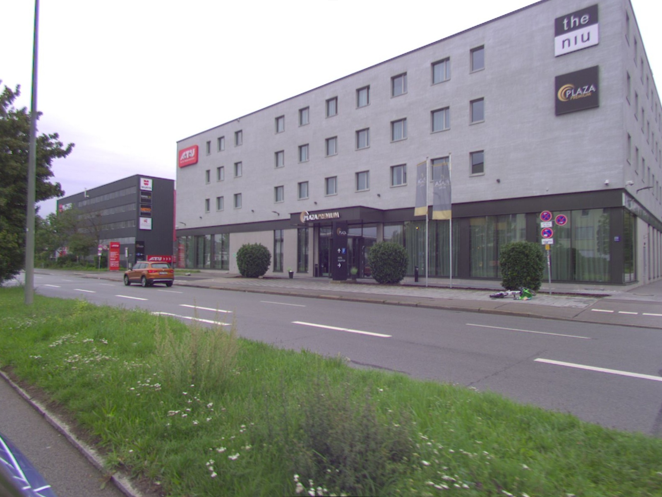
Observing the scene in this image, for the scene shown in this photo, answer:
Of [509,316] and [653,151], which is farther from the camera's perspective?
[653,151]

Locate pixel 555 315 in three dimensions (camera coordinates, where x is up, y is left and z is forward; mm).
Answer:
(-1966, -6805, 12425)

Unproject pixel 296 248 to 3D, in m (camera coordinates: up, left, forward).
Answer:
(-0.02, 3.00, 35.47)

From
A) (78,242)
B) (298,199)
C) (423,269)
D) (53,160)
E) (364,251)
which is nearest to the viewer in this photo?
(53,160)

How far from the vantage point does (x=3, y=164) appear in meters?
15.8

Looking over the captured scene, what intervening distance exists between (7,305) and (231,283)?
17.0m

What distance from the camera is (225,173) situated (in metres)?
43.2

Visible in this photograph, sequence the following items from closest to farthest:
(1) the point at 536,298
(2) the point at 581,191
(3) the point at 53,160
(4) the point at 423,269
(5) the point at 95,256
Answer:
1. (1) the point at 536,298
2. (3) the point at 53,160
3. (2) the point at 581,191
4. (4) the point at 423,269
5. (5) the point at 95,256

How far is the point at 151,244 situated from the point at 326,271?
29.8 m

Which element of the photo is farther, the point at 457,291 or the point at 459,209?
the point at 459,209

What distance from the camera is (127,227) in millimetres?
56320

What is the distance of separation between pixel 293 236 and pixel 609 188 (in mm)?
23117

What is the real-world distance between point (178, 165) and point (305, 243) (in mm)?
24088

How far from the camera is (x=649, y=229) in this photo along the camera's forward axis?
87.0 ft

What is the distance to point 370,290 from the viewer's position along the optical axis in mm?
21505

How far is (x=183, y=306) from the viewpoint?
14.6 metres

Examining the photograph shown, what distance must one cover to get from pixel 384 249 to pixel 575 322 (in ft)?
41.0

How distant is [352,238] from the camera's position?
31242 millimetres

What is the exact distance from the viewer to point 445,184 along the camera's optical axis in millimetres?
21837

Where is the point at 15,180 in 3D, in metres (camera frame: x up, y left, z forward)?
(2.63, 12.56, 16.57)

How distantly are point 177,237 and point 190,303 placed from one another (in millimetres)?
45698

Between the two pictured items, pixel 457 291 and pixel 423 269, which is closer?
pixel 457 291

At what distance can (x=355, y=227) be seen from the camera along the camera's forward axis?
3163 cm
